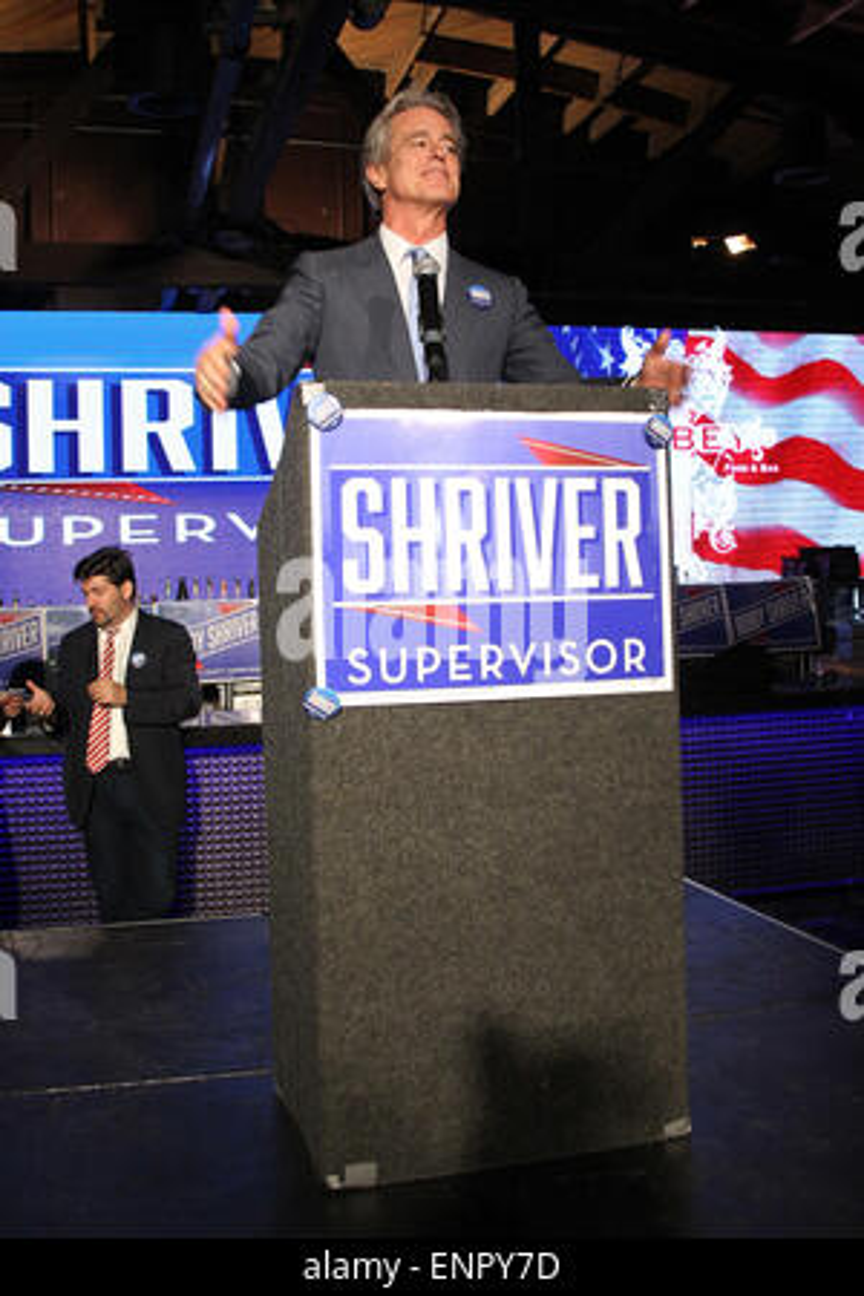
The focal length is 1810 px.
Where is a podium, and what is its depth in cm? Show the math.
Pixel: (473, 781)
Edge pixels: (456, 384), (479, 1167)
Apparent size = sqrt((479 - 456)**2 + (1167 - 384)**2) = 783 px
True size ~ 123.9 cm
Depth = focal length * true size / apparent size = 1810 * 123.9 / 783 = 286.4 cm
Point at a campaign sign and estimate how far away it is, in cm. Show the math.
Pixel: (488, 557)
Edge pixels: (315, 551), (666, 563)
Apparent size = sqrt((666 - 315)**2 + (563 - 551)**2) = 351 px
True size ~ 55.8 cm
Depth = focal length * true size / apparent size = 1810 * 55.8 / 351 = 287.7 cm
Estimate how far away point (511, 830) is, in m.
2.871
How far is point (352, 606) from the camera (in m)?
2.808
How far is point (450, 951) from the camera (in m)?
2.833
